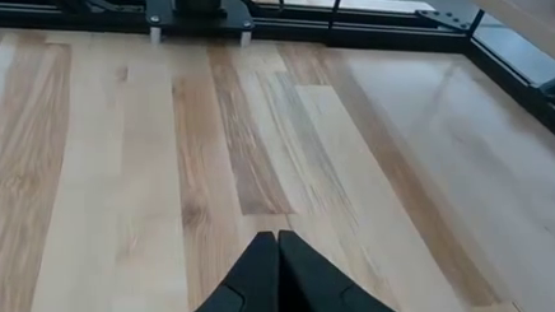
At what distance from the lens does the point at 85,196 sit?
282 mm

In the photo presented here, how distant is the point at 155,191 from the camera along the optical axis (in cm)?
30.0

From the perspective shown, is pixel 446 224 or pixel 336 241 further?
pixel 446 224

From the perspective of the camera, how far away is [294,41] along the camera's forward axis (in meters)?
0.54

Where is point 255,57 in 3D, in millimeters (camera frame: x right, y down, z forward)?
(-27, -114, 490)

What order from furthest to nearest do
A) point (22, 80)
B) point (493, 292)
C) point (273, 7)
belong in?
1. point (273, 7)
2. point (22, 80)
3. point (493, 292)

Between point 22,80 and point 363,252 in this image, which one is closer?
point 363,252

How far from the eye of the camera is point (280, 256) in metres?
0.09

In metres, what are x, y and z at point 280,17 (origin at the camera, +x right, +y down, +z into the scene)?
(0.002, -0.182, 0.559)

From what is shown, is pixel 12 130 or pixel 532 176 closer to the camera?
pixel 12 130

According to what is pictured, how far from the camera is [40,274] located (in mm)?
230

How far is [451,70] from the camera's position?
55.8 cm

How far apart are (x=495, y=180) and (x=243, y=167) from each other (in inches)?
9.04

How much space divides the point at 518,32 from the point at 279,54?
0.908 feet

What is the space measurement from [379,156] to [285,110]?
10.0cm

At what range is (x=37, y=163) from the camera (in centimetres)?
29.7

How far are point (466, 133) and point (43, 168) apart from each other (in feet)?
1.31

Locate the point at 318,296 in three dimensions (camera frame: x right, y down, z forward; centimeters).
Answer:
(0.7, 2.3, 6.8)

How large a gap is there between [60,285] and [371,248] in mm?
208

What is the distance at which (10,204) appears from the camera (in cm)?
26.4

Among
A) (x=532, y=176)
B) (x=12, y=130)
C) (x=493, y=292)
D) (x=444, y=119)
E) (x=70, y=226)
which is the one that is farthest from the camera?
(x=444, y=119)

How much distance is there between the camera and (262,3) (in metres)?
0.56

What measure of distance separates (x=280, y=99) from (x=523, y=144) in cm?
25.3
